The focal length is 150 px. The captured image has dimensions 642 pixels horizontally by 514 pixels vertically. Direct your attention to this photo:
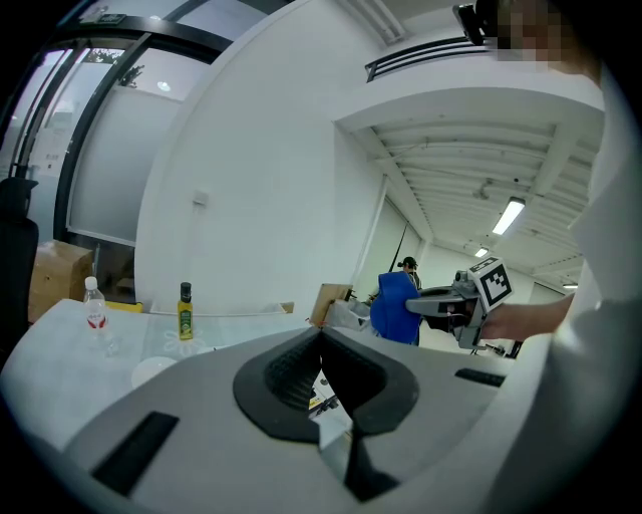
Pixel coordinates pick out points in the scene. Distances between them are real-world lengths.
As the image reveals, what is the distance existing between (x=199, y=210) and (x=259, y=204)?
0.425 m

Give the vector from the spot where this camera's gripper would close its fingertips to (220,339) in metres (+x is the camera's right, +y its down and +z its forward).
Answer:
(-0.369, 0.260, 0.338)

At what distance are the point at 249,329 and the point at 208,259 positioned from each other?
67.2cm

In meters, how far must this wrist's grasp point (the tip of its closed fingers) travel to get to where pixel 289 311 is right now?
1.514

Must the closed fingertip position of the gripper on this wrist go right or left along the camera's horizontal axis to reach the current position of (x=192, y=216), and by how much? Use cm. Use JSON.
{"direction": "left", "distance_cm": 83.6}

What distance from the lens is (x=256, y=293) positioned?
1243mm

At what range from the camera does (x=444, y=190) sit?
6.456 feet

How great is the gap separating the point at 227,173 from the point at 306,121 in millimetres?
818

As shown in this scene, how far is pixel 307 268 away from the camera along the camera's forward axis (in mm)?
1537

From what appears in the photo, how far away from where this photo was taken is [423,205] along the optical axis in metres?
2.840

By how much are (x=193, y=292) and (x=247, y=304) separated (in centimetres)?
45.7

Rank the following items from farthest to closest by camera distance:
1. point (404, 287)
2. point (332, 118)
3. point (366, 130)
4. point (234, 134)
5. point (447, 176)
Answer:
point (447, 176), point (366, 130), point (332, 118), point (234, 134), point (404, 287)

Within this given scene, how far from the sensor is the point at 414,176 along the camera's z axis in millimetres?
2036

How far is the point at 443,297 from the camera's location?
0.708 feet

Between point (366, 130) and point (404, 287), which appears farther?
point (366, 130)

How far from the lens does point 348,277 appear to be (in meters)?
2.058

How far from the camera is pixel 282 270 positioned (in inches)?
53.19

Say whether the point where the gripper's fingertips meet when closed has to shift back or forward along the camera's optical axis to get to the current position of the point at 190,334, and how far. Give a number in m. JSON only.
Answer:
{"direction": "forward", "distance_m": 0.269}

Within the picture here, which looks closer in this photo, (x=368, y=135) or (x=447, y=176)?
(x=368, y=135)

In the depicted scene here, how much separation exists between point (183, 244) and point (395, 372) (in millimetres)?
1201

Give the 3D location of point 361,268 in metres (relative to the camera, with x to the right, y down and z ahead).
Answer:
(0.601, 0.212, 2.121)

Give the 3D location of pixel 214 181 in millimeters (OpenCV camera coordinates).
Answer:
(-697, -480, 824)

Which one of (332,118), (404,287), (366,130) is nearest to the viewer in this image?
(404,287)

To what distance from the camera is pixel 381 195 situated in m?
2.024

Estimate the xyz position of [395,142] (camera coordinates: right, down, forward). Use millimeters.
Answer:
(957, -1411, 1533)

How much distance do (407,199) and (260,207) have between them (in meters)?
2.694
